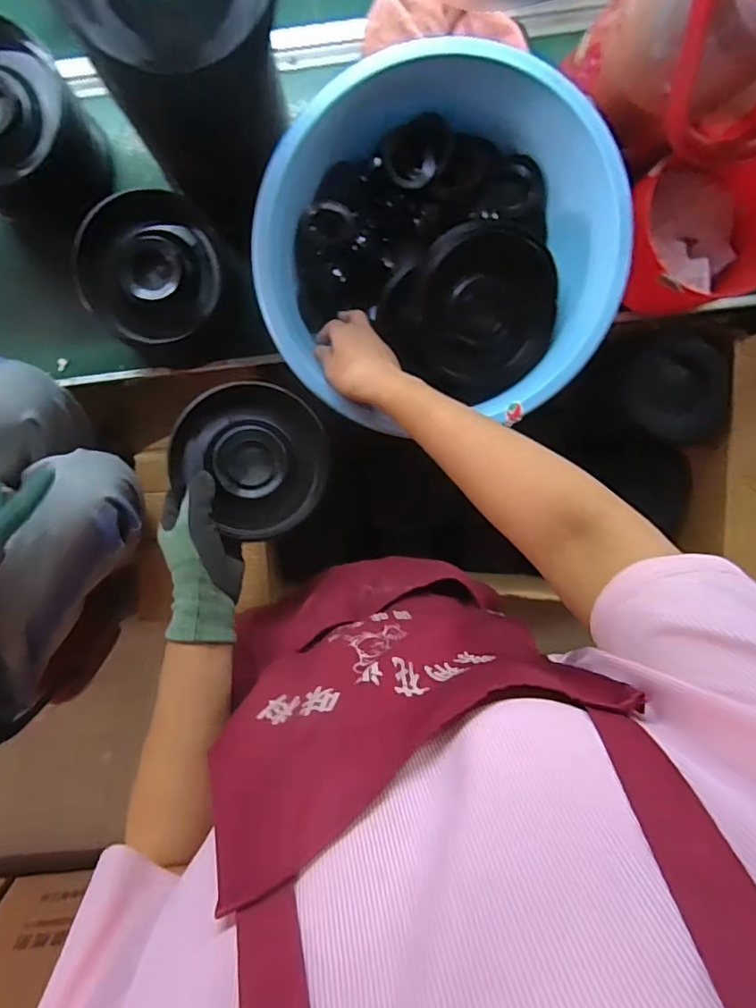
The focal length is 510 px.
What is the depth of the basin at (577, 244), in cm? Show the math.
Endpoints: (401, 45), (401, 435)
Real size: about 42.6 cm
Apparent size = 435 - 45 = 390 px
Distance from the camera = focal length * real size / apparent size = 510 * 42.6 / 390 = 55.7 cm
